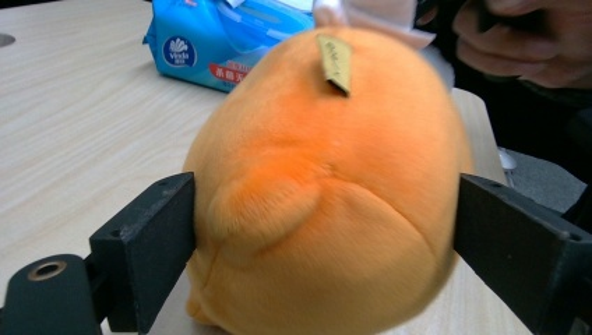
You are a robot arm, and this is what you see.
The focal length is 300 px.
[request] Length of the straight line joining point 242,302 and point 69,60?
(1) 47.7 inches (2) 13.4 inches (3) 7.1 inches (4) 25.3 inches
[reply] (2) 13.4 inches
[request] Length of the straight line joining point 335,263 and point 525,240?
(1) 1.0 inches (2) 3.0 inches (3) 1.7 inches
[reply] (3) 1.7 inches
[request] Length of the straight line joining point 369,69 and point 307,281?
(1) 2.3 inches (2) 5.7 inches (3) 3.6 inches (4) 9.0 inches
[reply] (1) 2.3 inches
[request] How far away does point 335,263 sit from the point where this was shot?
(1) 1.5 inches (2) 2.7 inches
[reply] (2) 2.7 inches
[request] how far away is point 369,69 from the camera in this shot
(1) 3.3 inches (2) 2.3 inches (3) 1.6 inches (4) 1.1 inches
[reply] (1) 3.3 inches
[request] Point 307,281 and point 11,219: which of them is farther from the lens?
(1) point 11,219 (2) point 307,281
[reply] (1) point 11,219
